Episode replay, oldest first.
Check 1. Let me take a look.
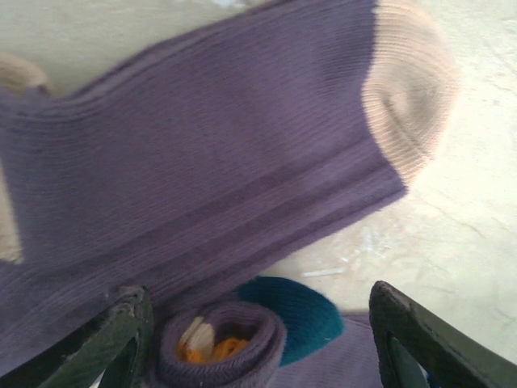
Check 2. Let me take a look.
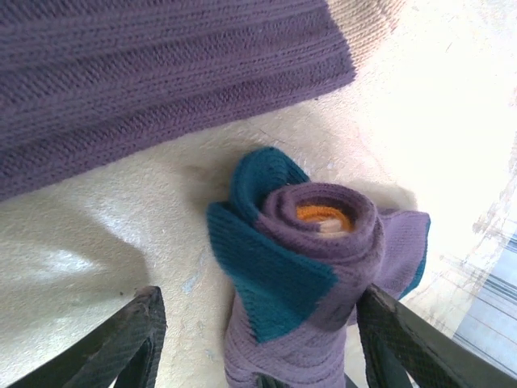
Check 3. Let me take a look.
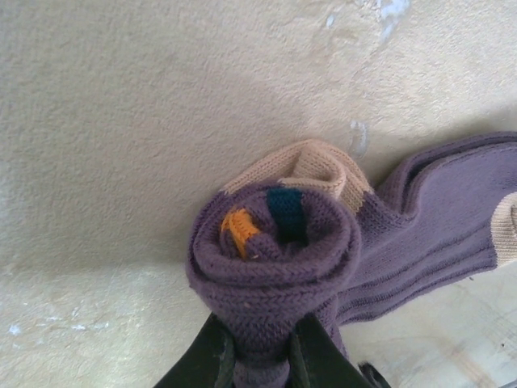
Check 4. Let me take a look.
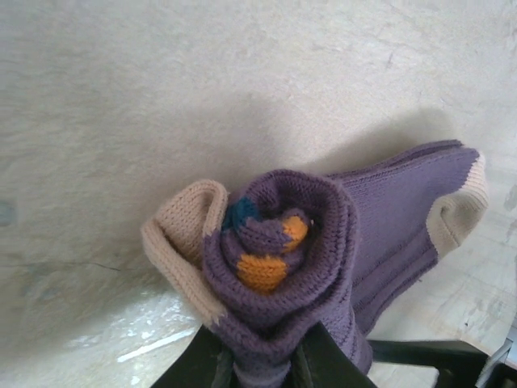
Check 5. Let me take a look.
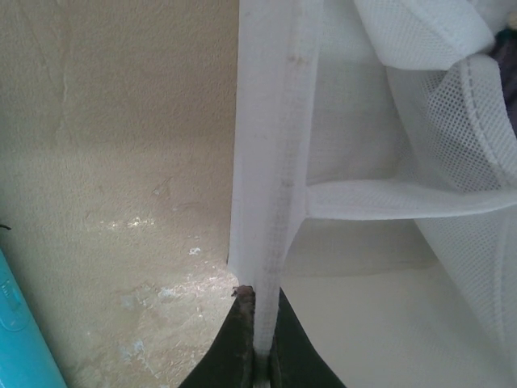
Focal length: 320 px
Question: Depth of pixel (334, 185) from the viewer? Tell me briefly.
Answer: Pixel (334, 185) is at a depth of 169 mm.

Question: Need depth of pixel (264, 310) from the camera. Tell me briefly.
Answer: Pixel (264, 310) appears at a camera distance of 72 mm.

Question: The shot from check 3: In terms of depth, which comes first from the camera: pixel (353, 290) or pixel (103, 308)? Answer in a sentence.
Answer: Checking pixel (353, 290) against pixel (103, 308), the one with less depth is pixel (103, 308).

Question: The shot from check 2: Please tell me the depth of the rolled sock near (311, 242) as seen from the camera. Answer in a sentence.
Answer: In camera coordinates, the rolled sock near (311, 242) has a depth of 84 mm.

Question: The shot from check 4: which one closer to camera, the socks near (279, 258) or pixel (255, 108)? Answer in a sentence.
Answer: Between the socks near (279, 258) and pixel (255, 108), the one more in the foreground is the socks near (279, 258).

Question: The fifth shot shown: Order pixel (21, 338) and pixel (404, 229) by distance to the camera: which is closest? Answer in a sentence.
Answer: Of pixel (21, 338) and pixel (404, 229), the shallower in depth is pixel (21, 338).

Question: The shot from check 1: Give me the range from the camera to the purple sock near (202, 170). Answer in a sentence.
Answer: The purple sock near (202, 170) has a depth from the camera of 98 mm.

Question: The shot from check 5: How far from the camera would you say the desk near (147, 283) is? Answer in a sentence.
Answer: Looking through the camera, the desk near (147, 283) is about 162 mm away.

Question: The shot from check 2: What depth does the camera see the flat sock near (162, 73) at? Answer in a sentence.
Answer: The camera depth at the flat sock near (162, 73) is 68 mm.

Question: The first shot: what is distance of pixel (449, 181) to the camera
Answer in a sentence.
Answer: Relative to the camera, pixel (449, 181) sits at a depth of 172 mm.

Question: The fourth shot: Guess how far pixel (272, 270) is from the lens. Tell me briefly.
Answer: In camera coordinates, pixel (272, 270) has a depth of 71 mm.

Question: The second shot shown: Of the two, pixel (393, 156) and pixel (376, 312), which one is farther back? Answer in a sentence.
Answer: Comparing how far pixel (393, 156) and pixel (376, 312) are from the camera, the farther is pixel (393, 156).

